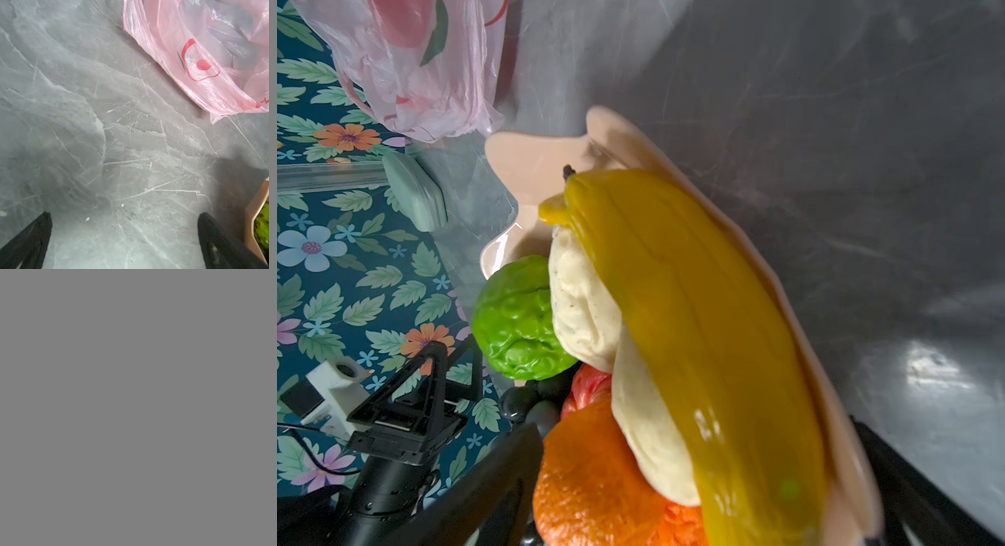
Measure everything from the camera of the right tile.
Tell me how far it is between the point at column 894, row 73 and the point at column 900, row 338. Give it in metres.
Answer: About 0.086 m apart.
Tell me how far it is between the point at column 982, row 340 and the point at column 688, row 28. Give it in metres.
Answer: About 0.161 m apart.
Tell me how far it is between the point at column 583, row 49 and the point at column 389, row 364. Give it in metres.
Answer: About 0.775 m apart.
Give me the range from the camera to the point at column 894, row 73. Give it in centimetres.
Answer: The camera is 8.3 cm from the point at column 894, row 73.
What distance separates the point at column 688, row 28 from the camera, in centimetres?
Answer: Maybe 13.4 cm.
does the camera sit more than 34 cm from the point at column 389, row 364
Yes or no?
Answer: Yes
